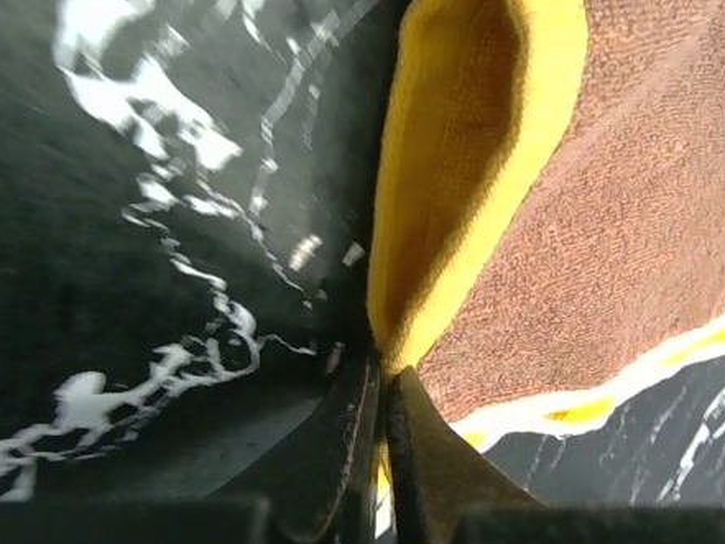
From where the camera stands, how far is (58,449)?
0.115m

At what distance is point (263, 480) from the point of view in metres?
0.083

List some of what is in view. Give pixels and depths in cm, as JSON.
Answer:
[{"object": "towel", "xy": [694, 178], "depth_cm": 19.3}]

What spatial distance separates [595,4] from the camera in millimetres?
121

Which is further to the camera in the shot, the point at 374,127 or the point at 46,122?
the point at 374,127

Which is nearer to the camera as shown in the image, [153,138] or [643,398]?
[153,138]

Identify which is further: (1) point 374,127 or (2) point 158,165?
(1) point 374,127

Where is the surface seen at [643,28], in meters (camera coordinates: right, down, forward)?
(0.054, -0.046, 0.134)

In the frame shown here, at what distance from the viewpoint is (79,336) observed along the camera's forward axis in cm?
10.8

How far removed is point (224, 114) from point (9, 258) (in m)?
0.035

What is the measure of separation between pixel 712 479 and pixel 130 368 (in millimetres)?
382

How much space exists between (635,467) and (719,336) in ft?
0.236

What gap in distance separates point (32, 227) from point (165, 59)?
2.8 centimetres

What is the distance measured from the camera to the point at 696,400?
307 mm

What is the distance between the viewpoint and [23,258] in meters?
0.097

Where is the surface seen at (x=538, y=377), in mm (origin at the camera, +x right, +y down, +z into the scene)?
(48, 29, 192)

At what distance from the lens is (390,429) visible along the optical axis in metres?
0.100

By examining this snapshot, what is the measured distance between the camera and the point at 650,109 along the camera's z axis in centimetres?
16.2
